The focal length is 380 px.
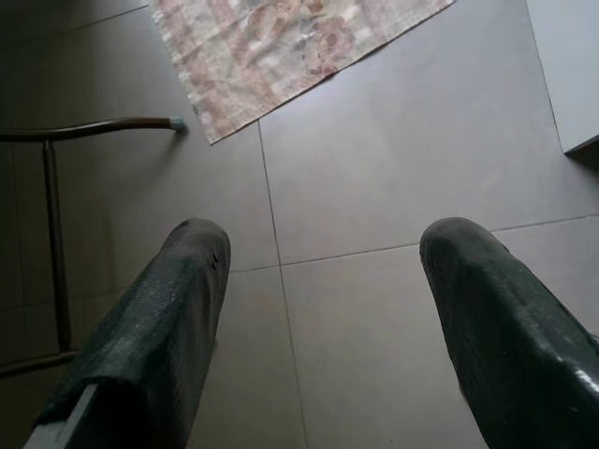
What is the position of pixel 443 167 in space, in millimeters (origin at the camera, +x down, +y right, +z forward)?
(-94, 239, 649)

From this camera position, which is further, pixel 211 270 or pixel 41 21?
pixel 41 21

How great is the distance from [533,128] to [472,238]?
65.9 cm

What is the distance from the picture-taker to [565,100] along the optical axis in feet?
1.898

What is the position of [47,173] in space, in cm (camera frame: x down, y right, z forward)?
(-9.2, -47.7, 70.1)

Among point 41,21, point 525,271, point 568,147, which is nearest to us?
point 525,271

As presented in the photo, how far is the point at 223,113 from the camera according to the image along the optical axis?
74.1cm

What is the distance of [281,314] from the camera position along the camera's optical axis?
27.31 inches

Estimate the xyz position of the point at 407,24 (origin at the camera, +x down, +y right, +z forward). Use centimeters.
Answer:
(-35.6, 18.7, 67.7)

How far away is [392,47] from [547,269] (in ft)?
1.513

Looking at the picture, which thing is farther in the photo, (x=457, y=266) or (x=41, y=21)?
(x=41, y=21)

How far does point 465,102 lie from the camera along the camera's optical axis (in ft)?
2.129

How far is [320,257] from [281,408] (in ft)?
0.927

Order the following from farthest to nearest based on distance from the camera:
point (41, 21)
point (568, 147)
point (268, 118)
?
point (41, 21)
point (268, 118)
point (568, 147)

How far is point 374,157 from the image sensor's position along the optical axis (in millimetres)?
676

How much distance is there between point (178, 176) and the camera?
0.761 metres

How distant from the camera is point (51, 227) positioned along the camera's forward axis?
0.699 m

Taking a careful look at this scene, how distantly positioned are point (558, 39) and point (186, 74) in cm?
64.9

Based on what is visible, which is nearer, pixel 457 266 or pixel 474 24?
pixel 457 266

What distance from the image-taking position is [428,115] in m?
0.661

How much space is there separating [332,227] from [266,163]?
0.177 metres

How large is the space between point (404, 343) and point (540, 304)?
627 millimetres

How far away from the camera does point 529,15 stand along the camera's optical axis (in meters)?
0.633
